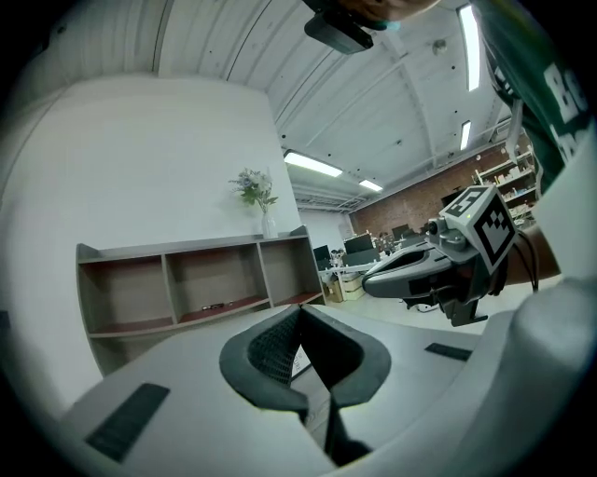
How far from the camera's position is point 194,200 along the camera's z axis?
55.9 centimetres

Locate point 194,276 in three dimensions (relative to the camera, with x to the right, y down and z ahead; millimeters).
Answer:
(-414, 157, 478)

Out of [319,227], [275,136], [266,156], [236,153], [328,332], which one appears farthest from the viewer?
[319,227]

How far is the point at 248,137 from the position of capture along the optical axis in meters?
0.854

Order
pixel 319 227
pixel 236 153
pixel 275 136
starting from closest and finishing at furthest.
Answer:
1. pixel 236 153
2. pixel 275 136
3. pixel 319 227

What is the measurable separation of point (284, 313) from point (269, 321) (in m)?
0.016

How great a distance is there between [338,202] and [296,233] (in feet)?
15.457

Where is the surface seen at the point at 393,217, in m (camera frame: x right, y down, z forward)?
(3.621, -0.750, 4.786)

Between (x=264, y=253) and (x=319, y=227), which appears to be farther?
(x=319, y=227)

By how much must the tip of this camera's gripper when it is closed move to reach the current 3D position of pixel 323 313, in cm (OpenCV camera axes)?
(0.9, 0.1, -1.8)

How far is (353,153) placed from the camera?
9.301ft

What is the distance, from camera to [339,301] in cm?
335.6

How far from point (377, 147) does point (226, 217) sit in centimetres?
360.0

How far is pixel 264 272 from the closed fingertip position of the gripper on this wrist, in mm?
437

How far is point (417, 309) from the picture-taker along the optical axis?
164.9cm

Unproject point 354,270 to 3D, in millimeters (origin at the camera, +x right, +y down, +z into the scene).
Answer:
(1229, 747, 2960)

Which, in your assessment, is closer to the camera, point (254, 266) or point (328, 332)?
point (328, 332)

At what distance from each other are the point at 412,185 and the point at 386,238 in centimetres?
343.7

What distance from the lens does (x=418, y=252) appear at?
0.542ft

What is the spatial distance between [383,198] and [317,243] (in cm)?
323.3

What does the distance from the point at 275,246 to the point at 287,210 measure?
0.264 metres

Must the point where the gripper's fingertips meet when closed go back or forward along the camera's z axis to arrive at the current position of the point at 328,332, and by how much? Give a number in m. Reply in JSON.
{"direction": "back", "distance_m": 0.035}

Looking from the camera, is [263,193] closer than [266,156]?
Yes

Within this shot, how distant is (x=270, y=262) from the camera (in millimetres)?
687

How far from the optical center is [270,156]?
0.924m

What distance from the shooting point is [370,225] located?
5.372 metres

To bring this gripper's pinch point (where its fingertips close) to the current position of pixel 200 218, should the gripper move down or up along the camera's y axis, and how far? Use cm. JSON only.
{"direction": "up", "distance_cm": 13.8}
